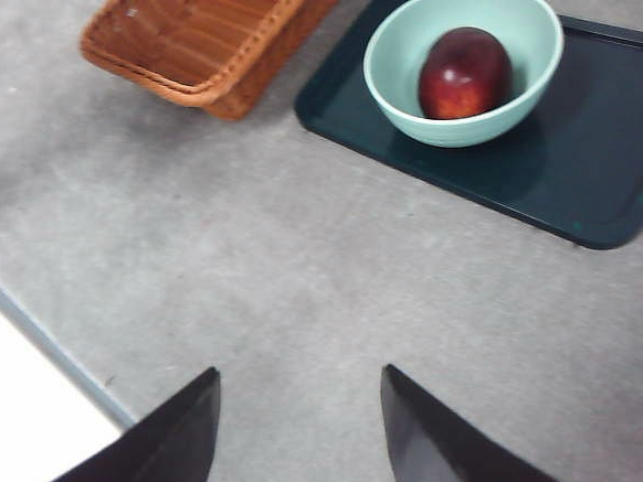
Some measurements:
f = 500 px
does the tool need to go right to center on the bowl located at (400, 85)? yes
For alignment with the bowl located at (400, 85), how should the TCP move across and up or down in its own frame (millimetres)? The gripper should go 74 millimetres right and 61 millimetres up.
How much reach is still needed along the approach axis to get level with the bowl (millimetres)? 283 millimetres more.
